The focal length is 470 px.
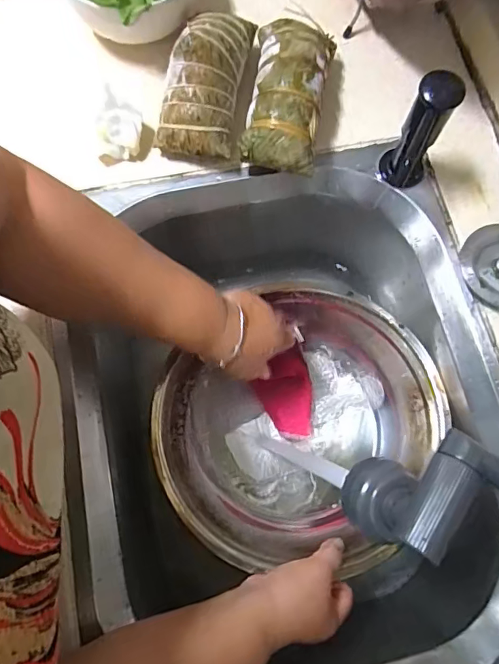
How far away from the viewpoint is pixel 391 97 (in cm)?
51.1

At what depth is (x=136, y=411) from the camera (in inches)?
23.79

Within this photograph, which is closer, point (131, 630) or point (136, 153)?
point (131, 630)

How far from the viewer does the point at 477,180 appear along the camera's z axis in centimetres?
49.7

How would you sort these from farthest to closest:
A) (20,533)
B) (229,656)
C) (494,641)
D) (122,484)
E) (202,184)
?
(122,484) → (202,184) → (494,641) → (229,656) → (20,533)

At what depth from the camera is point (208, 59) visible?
44.2cm

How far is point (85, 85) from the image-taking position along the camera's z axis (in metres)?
0.743

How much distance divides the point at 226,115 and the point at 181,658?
461 mm

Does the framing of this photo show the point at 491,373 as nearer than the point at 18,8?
Yes

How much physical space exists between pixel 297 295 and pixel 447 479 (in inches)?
12.42

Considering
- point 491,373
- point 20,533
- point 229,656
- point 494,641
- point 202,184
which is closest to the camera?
point 20,533

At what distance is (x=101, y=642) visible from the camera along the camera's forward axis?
33.7cm

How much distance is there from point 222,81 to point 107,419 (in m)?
0.416

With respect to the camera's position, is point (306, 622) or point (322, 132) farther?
point (322, 132)

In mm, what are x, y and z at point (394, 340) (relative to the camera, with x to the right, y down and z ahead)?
(161, 9, 519)

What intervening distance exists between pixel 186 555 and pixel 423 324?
39.3 cm

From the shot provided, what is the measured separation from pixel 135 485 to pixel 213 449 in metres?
0.131

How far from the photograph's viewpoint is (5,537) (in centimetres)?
21.0

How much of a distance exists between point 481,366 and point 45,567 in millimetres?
395

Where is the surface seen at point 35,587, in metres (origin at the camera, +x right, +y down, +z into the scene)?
(-0.101, 0.121, 0.220)

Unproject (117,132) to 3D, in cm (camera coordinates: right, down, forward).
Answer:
(-13.1, -19.9, 46.5)

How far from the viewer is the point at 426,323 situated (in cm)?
51.3

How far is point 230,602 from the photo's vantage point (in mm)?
368
